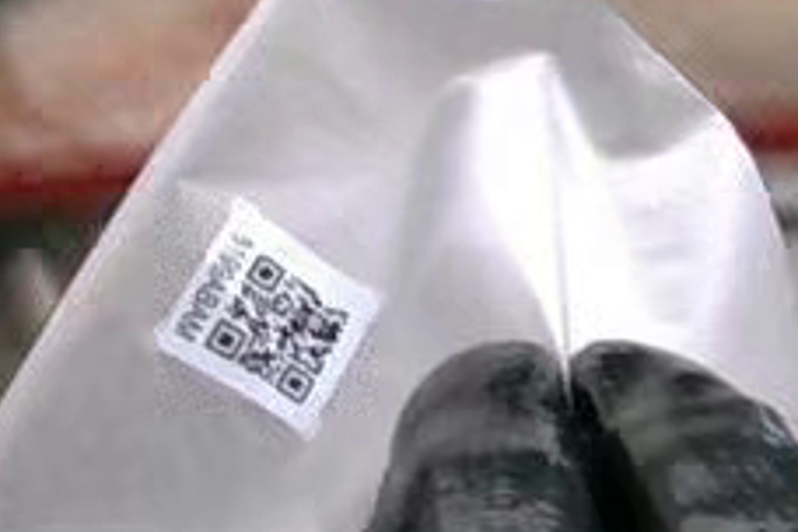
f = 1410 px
sensor-to-QR label distance (m):
0.11
